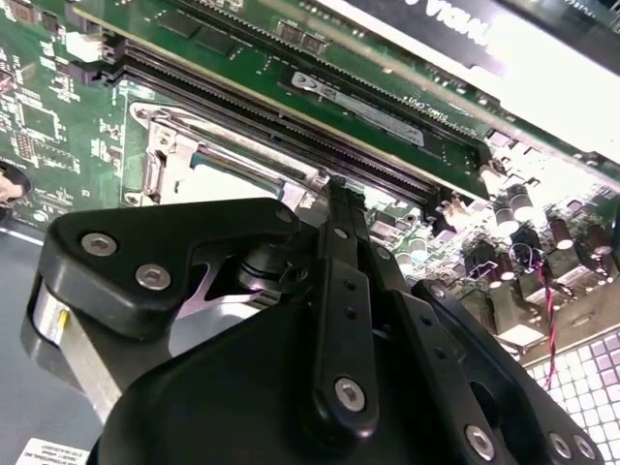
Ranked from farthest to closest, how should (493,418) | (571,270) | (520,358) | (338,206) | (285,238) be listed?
(520,358) > (571,270) > (338,206) > (285,238) > (493,418)

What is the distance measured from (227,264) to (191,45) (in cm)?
6.4

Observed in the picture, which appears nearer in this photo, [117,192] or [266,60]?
[266,60]

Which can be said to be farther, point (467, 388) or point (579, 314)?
point (579, 314)

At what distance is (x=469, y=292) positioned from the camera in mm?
209

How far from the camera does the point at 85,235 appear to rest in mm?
73

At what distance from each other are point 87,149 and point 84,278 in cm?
13.8

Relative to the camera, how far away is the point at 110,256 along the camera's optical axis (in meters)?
0.07

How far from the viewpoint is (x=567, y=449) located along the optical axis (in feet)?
0.25

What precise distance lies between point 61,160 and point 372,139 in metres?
0.16

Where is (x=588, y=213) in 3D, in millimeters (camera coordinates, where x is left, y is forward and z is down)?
(-118, 160, -7)

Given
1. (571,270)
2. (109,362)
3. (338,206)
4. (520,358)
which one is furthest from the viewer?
(520,358)

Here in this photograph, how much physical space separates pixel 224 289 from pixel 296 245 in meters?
0.03

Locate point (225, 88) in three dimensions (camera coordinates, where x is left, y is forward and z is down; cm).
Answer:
(3.1, 14.1, -5.2)

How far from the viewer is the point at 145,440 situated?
5.0 cm

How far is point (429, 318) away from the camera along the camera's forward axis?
0.304 ft

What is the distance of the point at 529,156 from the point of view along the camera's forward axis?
0.478ft

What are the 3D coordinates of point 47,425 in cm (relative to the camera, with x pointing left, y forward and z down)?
(12.4, 18.1, 9.3)

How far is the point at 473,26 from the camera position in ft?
0.18

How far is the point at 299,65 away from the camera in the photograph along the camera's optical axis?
128mm

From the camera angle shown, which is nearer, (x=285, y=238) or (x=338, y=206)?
(x=285, y=238)

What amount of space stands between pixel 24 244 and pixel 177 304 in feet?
0.70

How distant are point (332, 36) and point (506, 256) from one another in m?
0.16
